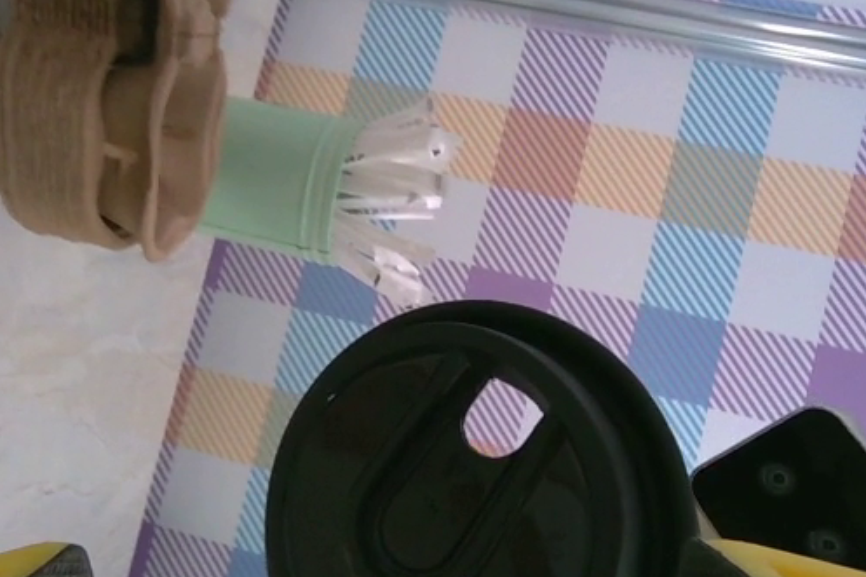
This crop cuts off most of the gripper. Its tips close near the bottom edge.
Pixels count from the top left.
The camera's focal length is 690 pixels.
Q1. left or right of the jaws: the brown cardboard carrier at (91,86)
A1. I'm going with left.

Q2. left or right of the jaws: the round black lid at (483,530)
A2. I'm going with right.

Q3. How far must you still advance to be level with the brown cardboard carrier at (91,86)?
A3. Around 0.222 metres to go.

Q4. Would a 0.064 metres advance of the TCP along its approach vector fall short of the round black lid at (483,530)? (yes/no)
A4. no

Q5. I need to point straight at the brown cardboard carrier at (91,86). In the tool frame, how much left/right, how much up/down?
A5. You'd move 0.117 metres left and 0.035 metres up.

